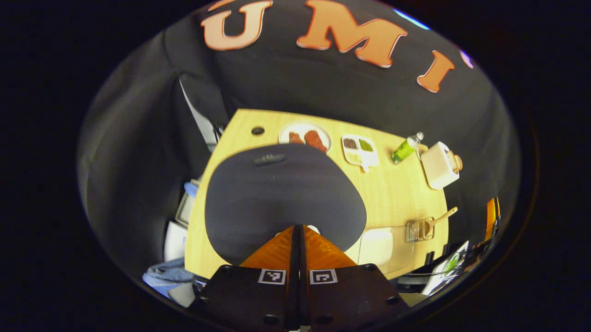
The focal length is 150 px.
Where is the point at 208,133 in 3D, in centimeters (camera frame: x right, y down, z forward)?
(-70.6, -32.1, 104.3)

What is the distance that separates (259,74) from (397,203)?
0.796 meters

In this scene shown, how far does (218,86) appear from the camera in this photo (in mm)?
607

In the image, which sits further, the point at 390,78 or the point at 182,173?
the point at 182,173

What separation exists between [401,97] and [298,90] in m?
0.453

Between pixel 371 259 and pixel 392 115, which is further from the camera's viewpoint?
pixel 392 115

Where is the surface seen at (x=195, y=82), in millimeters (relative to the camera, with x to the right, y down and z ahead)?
(-532, -525, 527)

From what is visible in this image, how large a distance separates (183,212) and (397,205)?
1.362 meters

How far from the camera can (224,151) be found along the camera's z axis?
513mm

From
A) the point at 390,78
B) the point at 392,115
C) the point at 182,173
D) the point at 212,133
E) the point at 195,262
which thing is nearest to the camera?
the point at 195,262

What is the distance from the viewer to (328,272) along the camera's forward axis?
62 mm

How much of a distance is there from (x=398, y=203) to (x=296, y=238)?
505mm

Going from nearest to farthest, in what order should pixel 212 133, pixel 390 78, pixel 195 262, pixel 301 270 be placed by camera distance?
pixel 301 270 → pixel 195 262 → pixel 390 78 → pixel 212 133

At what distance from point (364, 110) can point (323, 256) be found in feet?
2.173

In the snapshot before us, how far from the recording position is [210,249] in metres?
0.310

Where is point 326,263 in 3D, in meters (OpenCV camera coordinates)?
(0.021, 0.071, 0.077)

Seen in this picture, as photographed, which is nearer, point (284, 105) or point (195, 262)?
point (195, 262)

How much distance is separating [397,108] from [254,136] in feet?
2.100

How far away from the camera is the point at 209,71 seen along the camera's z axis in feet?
1.599

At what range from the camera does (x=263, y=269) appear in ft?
0.212

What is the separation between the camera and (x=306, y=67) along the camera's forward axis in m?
0.447

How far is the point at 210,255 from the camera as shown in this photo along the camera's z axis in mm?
300

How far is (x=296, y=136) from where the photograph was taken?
55.1 cm
